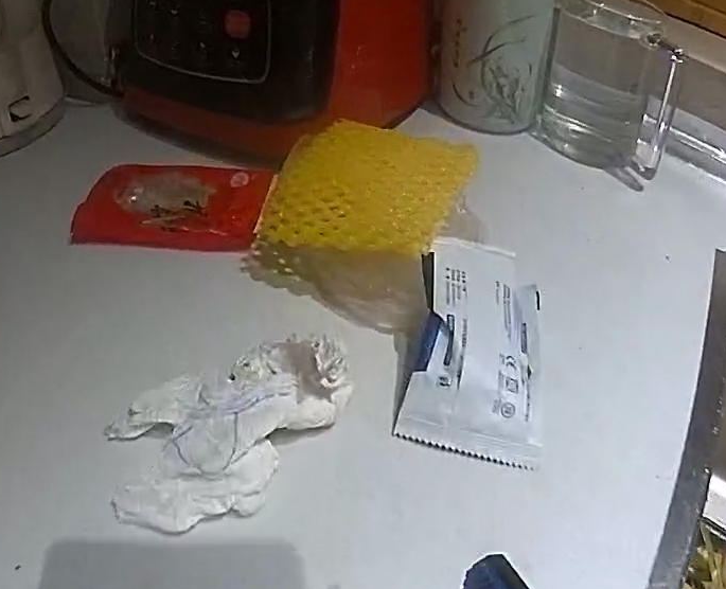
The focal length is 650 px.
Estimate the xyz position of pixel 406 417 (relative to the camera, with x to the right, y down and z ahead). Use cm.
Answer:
(2.0, 5.3, 28.3)

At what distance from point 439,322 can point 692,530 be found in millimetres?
153

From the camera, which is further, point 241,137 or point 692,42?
point 692,42

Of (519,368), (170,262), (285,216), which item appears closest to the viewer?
(519,368)

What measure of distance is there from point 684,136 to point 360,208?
13.80 inches

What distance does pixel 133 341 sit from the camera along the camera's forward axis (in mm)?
313

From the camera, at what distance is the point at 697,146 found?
0.498 m

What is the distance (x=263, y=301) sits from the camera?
1.117ft

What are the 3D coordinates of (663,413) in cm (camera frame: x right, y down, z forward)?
(15.7, 5.4, 30.7)

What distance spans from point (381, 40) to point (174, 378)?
0.902 feet

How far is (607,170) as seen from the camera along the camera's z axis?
479 millimetres

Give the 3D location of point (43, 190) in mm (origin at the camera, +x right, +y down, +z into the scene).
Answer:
(-218, -79, 415)

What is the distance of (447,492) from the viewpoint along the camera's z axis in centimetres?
26.4

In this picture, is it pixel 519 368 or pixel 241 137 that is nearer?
pixel 519 368

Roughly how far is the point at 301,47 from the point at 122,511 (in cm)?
28.9

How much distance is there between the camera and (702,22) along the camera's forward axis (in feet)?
1.759

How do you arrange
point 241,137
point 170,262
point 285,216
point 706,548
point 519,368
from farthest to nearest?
point 706,548 > point 241,137 > point 170,262 > point 285,216 > point 519,368

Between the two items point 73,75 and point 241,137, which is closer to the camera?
point 241,137

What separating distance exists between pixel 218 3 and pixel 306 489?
0.992 feet

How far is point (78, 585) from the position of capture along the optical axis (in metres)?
0.214

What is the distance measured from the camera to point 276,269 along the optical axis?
0.361 metres

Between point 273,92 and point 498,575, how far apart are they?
35.5 cm

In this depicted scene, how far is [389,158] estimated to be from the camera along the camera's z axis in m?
0.338
